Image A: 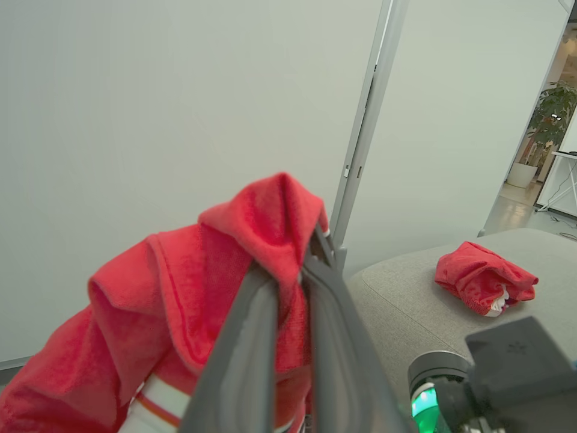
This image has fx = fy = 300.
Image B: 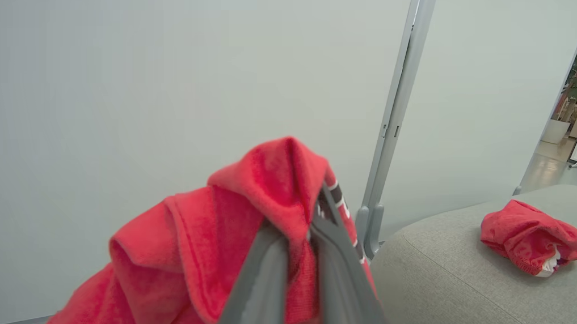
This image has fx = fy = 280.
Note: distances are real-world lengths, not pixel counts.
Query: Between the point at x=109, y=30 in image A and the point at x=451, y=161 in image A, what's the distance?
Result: 107.8 cm
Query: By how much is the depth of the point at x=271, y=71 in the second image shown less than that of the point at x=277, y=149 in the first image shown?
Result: 10.0 cm
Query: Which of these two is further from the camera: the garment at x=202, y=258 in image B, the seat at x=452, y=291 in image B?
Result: the seat
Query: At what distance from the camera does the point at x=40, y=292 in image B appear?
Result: 51.7 cm
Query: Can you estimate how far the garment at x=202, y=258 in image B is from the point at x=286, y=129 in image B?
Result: 55.0 cm
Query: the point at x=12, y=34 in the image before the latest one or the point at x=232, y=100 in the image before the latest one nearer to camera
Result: the point at x=12, y=34 in the image before the latest one
